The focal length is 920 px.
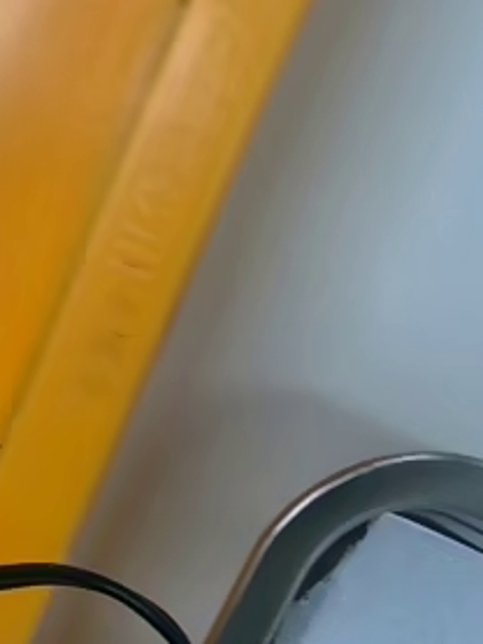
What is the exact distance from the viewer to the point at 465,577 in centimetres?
22.0

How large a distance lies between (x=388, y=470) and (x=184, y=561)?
0.199 feet

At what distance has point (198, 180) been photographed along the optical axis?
14.3 cm

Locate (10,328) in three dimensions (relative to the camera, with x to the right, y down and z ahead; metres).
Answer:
(-0.053, 0.002, 0.207)

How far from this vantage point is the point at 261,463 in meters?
0.218

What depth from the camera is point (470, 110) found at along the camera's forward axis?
0.700 ft

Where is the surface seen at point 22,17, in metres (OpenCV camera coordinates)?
(-0.047, -0.063, 0.201)

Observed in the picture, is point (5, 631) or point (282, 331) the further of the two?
point (282, 331)

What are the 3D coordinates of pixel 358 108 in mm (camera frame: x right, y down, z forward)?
(25, -46, 212)

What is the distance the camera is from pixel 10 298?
0.207 meters

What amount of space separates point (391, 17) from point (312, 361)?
0.248 ft

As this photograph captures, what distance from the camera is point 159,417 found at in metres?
0.215

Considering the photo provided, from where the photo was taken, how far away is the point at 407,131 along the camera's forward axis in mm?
213

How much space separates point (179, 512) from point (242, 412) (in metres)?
0.029

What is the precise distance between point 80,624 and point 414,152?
0.137 m

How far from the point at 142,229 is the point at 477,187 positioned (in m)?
0.100

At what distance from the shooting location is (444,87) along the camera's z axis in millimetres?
213

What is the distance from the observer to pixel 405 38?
211 mm

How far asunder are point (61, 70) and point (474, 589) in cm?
15.3

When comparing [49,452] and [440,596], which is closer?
[49,452]

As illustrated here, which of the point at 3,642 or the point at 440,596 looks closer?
the point at 3,642
